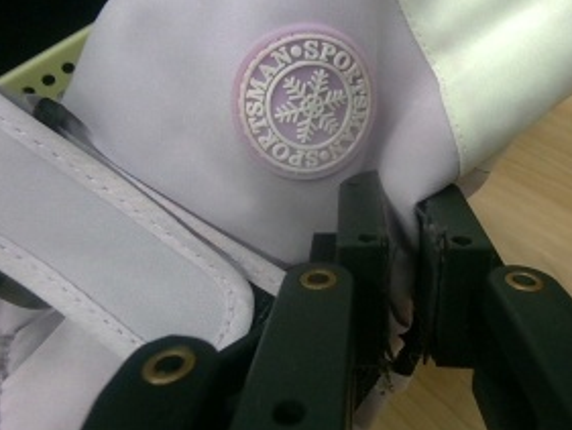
**Question:** Quick check: width of the round snowflake badge @ column 304, row 102? Use centimeters. Tell me briefly.
**Answer:** 2.8 centimeters

**Question:** what depth is the round snowflake badge @ column 304, row 102 at
Use centimeters. Answer in a sentence.
**Answer:** It's about 9.0 centimeters away.

